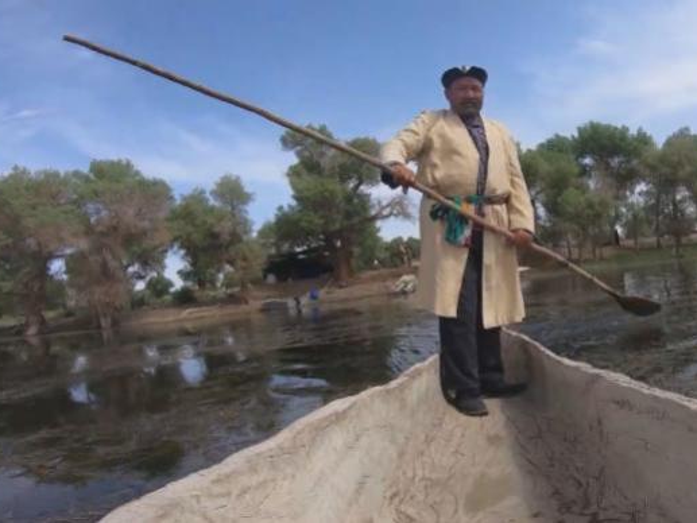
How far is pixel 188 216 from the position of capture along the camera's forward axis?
4108 cm

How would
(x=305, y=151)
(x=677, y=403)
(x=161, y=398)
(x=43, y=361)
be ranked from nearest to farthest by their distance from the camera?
(x=677, y=403) < (x=161, y=398) < (x=43, y=361) < (x=305, y=151)

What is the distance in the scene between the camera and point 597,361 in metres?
8.25

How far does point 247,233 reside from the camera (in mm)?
41567

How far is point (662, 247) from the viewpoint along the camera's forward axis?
45.9 meters

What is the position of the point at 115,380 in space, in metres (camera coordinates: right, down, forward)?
(-4.31, 2.20, 12.43)

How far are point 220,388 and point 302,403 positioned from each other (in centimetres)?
228

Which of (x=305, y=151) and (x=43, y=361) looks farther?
(x=305, y=151)

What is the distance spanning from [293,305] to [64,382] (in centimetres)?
2250

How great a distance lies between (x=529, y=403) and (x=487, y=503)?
736 mm

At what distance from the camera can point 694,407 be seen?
79.7 inches

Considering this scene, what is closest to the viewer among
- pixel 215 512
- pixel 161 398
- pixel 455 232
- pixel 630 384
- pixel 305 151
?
pixel 215 512

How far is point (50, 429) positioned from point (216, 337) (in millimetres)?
11963

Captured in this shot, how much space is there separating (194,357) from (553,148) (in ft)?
133

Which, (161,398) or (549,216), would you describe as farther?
(549,216)

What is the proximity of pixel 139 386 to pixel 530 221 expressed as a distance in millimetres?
9320

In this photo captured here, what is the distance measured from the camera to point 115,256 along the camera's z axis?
36843mm

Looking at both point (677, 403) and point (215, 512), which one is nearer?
point (215, 512)

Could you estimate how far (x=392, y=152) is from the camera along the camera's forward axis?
10.3 ft

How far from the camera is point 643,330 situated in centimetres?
1043

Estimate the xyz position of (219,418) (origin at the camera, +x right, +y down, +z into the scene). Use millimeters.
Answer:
(-1490, 1807, 7756)

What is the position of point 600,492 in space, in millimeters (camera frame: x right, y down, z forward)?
(955, 876, 2577)

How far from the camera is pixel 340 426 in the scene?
243 cm
